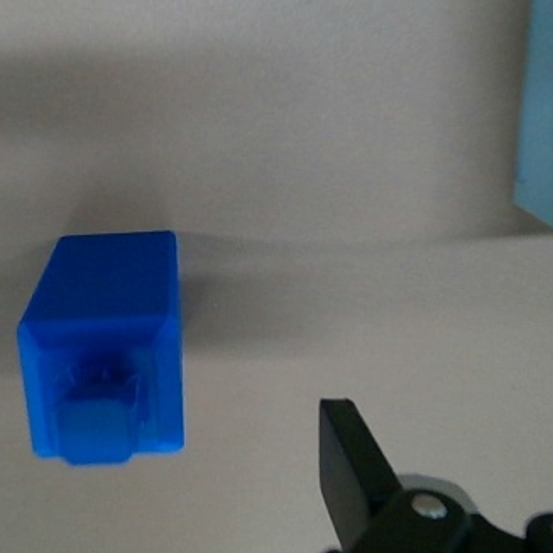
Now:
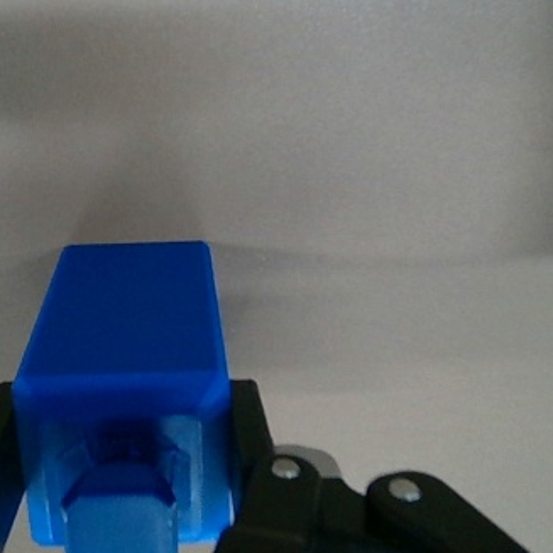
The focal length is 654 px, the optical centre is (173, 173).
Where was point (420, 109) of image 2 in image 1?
[359, 122]
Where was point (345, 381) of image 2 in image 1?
[309, 347]
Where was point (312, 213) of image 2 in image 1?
[276, 207]
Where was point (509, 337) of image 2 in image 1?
[443, 309]
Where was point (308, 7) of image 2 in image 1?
[267, 44]
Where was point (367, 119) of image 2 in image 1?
[318, 130]
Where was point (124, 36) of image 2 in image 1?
[124, 68]
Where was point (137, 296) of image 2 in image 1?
[135, 269]
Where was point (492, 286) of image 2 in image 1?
[426, 266]
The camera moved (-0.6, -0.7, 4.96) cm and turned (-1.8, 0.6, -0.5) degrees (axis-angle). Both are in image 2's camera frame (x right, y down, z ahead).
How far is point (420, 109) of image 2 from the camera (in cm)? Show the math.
Match in image 1: (359, 122)
Lens distortion: small
With the camera's turn undone = (359, 122) rotated by (1.8, -0.6, 0.5) degrees = (353, 103)
Parallax in x = 353 - 420 = -67 px
Pixels from centre = 353 - 173 = 180 px
Depth = (focal length * move right - pixels from centre * move ahead) / parallax = (654 * (-0.6) - 180 * 4.96) / (-67) = (-392.4 - 892.8) / (-67) = -1285.2 / (-67) = 19.2 cm
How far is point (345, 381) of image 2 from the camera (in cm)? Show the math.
Match in image 1: (309, 347)
Lens distortion: small
With the camera's turn undone = (309, 347) rotated by (1.8, -0.6, 0.5) degrees = (299, 326)
Parallax in y = 326 - 381 = -55 px
Pixels from centre = 326 - 173 = 153 px
Depth = (focal length * move down - pixels from centre * move ahead) / parallax = (654 * (-0.7) - 153 * 4.96) / (-55) = (-457.8 - 758.88) / (-55) = -1216.68 / (-55) = 22.1 cm
